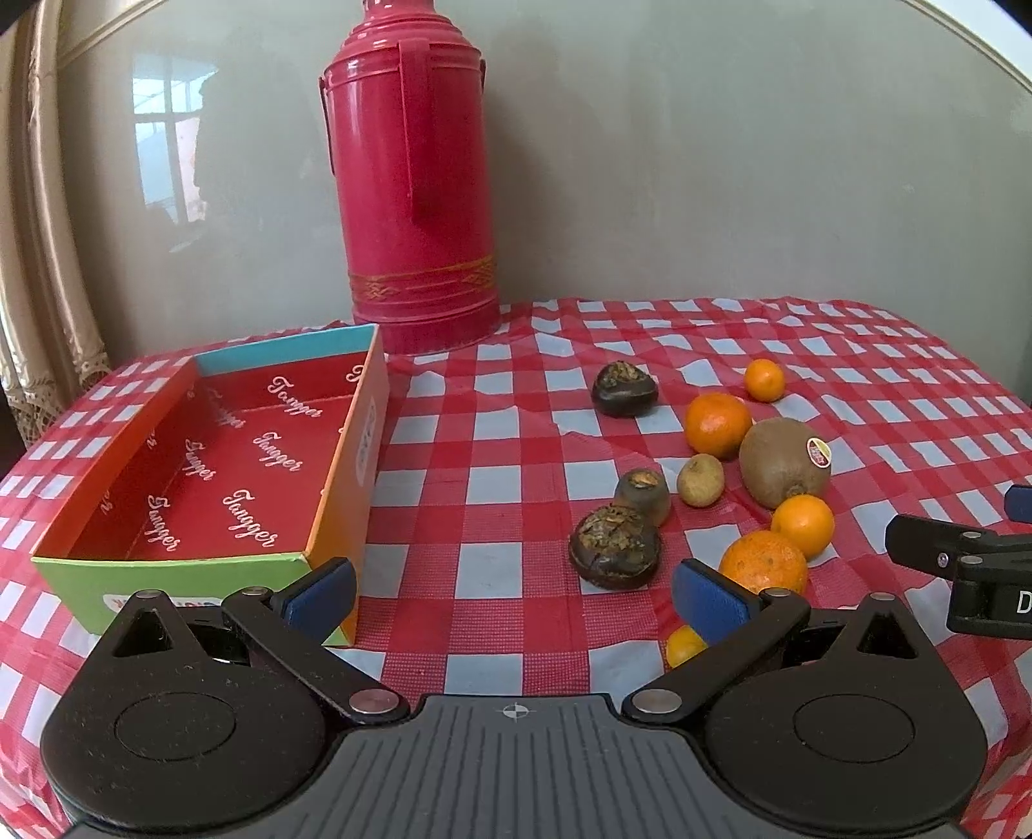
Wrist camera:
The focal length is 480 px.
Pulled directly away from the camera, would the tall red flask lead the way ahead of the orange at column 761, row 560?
yes

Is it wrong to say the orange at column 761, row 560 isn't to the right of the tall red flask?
yes

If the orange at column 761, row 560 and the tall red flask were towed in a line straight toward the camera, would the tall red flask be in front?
no

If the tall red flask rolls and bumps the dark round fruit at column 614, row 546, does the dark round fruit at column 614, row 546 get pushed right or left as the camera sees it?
right

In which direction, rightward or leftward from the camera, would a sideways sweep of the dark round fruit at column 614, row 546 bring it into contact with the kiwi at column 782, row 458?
rightward

